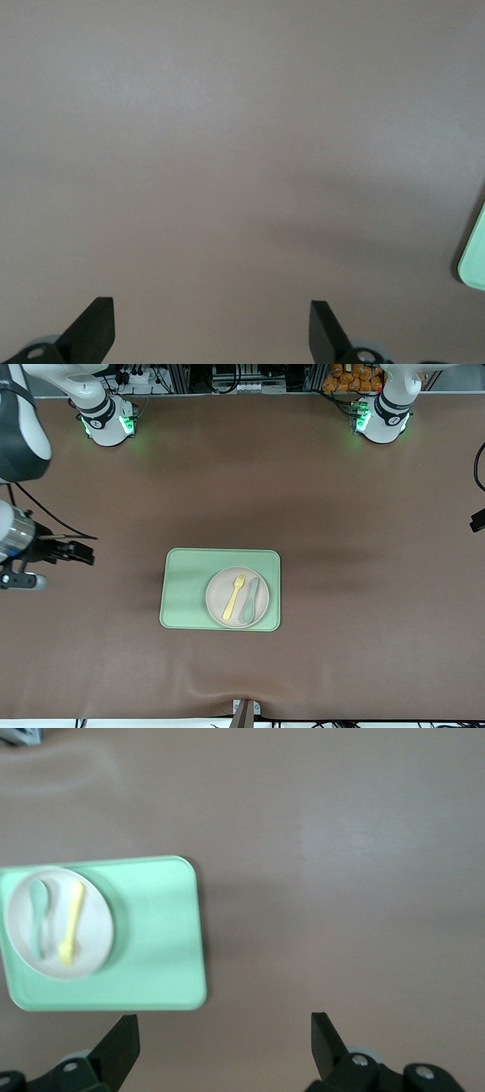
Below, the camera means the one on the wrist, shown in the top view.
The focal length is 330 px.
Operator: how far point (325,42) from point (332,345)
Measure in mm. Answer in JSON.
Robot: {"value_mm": 519}
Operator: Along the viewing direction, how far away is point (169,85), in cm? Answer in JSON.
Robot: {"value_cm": 55.6}
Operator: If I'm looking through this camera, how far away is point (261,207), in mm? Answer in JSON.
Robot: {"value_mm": 581}
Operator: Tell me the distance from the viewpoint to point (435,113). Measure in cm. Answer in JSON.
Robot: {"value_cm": 55.0}
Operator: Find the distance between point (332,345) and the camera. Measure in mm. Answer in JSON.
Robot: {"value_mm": 114}
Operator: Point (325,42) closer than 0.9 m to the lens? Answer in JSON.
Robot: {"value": true}
